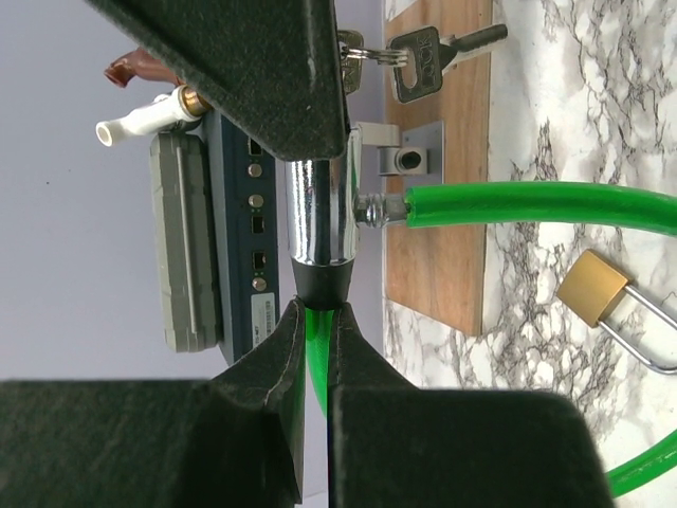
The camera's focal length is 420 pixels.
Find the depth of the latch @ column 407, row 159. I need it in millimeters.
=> About 551 millimeters from the camera.
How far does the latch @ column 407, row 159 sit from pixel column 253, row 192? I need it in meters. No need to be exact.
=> Approximately 0.28 meters.
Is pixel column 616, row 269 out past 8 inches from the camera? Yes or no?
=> yes
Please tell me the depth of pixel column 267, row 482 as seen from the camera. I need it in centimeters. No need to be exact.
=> Looks like 7 centimeters.
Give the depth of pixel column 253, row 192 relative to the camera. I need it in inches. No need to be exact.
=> The camera is 13 inches from pixel column 253, row 192.
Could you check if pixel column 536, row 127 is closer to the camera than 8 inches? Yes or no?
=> no
